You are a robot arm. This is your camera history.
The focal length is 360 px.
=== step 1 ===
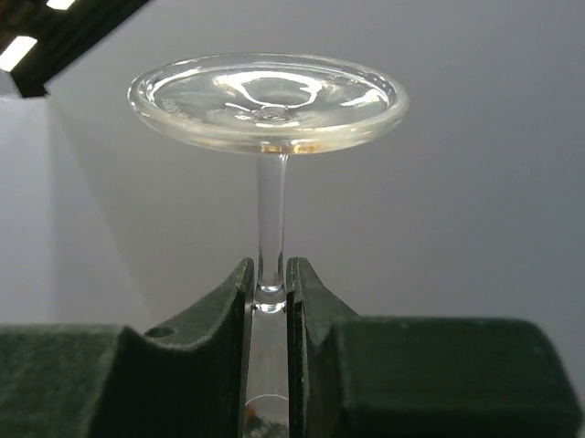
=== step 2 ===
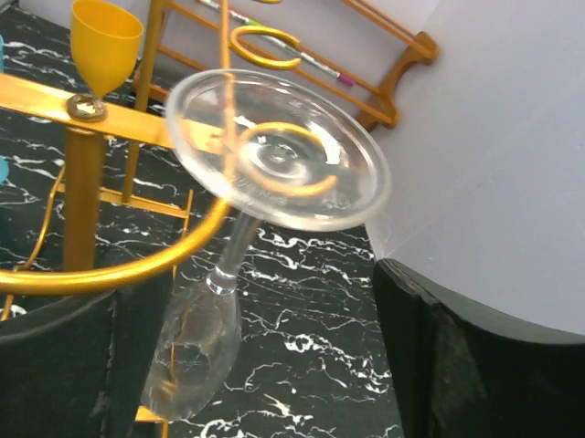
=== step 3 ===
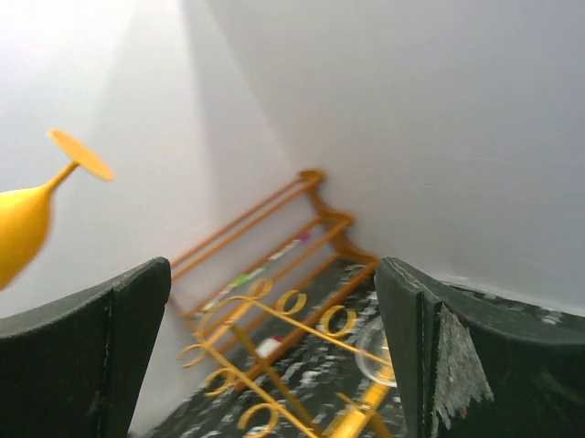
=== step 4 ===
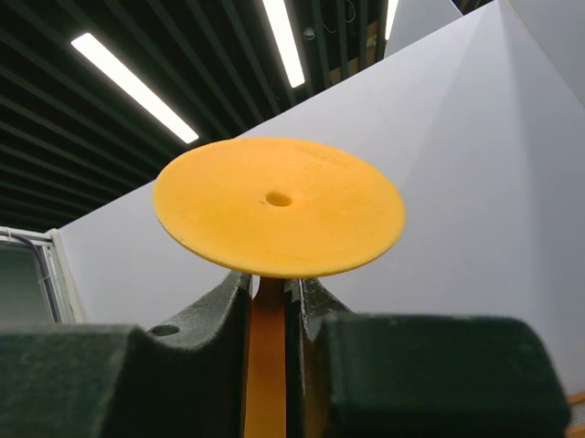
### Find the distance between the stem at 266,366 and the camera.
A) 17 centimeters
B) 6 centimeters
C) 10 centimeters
C) 10 centimeters

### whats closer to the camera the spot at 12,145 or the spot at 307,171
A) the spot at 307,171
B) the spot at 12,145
A) the spot at 307,171

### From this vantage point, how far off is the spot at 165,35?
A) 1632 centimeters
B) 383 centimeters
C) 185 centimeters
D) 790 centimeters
C) 185 centimeters

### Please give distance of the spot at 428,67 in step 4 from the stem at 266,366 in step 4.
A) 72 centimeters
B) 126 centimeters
A) 72 centimeters

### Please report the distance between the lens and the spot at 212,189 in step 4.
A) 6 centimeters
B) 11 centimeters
B) 11 centimeters

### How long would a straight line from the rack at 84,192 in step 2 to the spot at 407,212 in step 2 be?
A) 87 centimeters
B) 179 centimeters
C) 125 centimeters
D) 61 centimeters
D) 61 centimeters

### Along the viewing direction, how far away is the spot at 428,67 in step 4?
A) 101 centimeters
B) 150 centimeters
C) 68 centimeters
C) 68 centimeters

